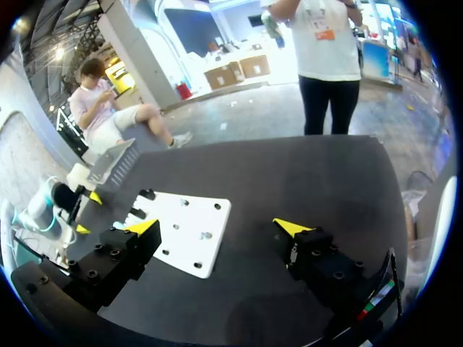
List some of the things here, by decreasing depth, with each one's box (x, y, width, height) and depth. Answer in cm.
cardboard box: [204, 65, 32, 25], 272.0 cm
cardboard box: [228, 61, 17, 22], 249.1 cm
cardboard box: [239, 54, 31, 24], 245.6 cm
gray plastic basket: [87, 139, 53, 53], 56.0 cm
white plate with holes: [124, 192, 107, 86], 28.2 cm
metal bolt: [110, 249, 11, 11], 5.3 cm

